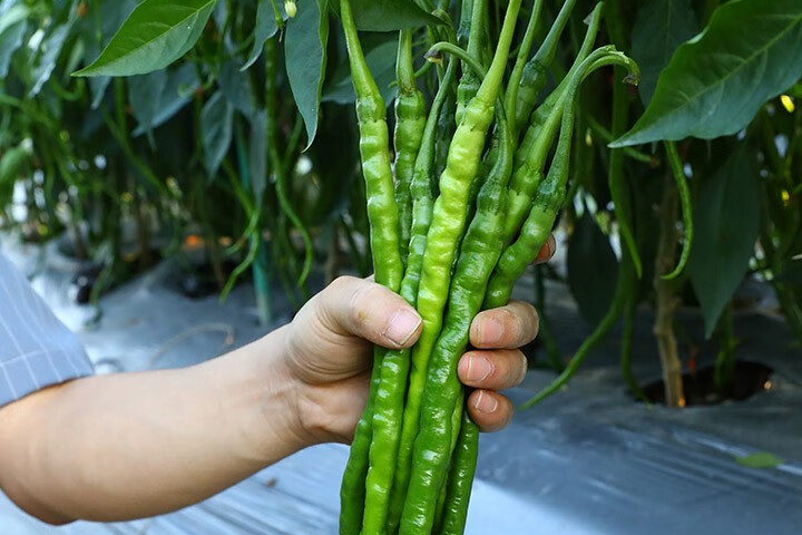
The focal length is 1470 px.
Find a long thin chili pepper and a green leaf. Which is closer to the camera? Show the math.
Long thin chili pepper: at (420, 357), depth ≈ 64.6 cm
Green leaf: at (725, 233), depth ≈ 100.6 cm
Depths: 64.6 < 100.6
Closer: long thin chili pepper
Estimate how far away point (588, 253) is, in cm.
127.2
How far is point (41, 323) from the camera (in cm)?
91.7
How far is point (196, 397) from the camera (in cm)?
88.1
